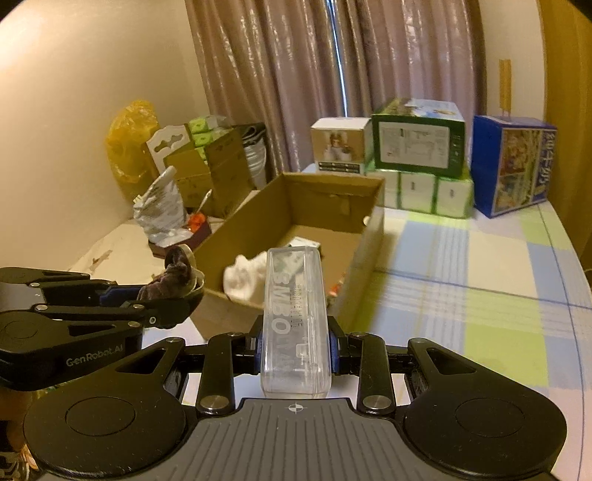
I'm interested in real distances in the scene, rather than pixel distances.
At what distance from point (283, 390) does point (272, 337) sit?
0.022m

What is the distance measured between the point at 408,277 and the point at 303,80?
4.941 feet

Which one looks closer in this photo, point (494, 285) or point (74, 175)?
point (494, 285)

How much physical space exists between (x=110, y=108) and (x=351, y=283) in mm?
1740

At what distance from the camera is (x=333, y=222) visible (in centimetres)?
58.1

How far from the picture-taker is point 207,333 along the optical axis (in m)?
0.383

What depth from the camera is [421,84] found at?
3.818ft

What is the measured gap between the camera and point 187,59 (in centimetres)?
155.1

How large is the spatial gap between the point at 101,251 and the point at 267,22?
66.79 inches

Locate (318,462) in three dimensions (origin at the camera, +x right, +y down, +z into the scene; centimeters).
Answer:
(0.4, 3.8, 4.0)

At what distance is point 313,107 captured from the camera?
5.135 feet

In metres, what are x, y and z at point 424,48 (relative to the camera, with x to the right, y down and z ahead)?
(0.684, -1.099, 1.035)

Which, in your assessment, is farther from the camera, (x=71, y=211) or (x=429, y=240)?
(x=71, y=211)

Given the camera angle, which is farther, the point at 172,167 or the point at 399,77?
the point at 399,77

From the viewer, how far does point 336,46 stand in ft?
3.988

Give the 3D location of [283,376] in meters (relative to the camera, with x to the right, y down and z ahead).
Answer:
(-0.005, 0.046, 0.098)

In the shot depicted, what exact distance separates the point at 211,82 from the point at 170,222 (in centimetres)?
122.1

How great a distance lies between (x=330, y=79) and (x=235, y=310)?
1.562 m

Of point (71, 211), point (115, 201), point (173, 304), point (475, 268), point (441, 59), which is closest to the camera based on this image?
point (173, 304)

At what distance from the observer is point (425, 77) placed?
1134 millimetres

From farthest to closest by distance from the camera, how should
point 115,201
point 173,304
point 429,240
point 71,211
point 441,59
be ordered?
point 115,201 → point 71,211 → point 441,59 → point 429,240 → point 173,304

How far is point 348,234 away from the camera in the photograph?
0.574 m

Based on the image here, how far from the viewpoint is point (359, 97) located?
1374mm
